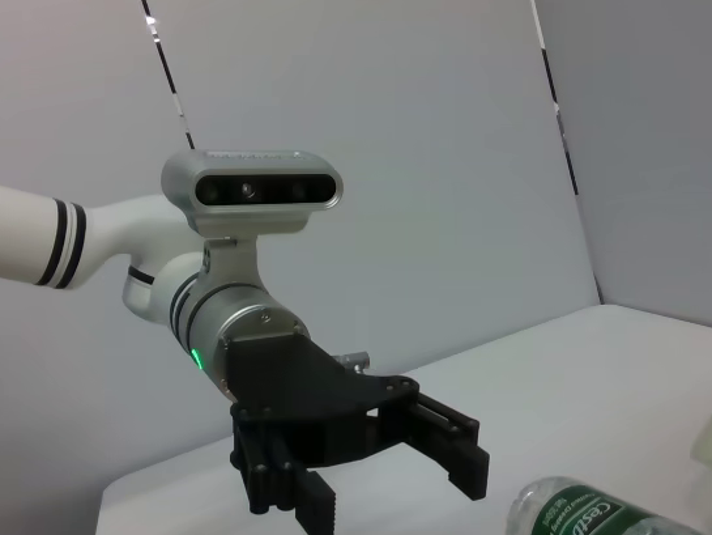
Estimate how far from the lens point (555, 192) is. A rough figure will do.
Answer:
91 centimetres
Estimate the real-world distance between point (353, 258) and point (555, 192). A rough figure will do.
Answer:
25 centimetres
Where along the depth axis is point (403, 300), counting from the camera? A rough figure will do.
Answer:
89 centimetres
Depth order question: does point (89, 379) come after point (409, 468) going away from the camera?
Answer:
yes
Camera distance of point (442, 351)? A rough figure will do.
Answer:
91 centimetres
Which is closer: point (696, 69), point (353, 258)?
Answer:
point (696, 69)
